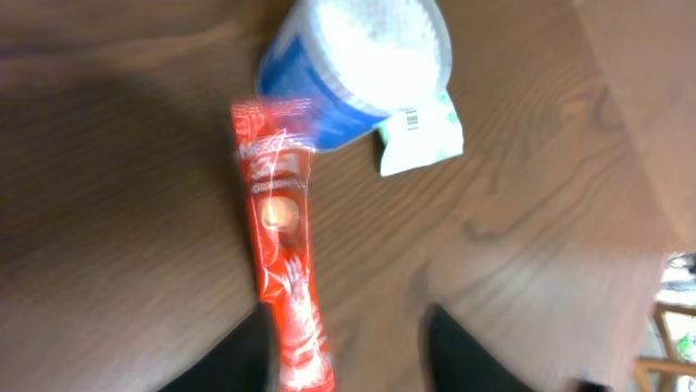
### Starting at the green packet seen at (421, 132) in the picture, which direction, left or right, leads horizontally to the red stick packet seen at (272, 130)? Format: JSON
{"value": "left"}

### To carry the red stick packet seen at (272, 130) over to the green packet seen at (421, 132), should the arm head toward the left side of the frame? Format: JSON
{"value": "no"}

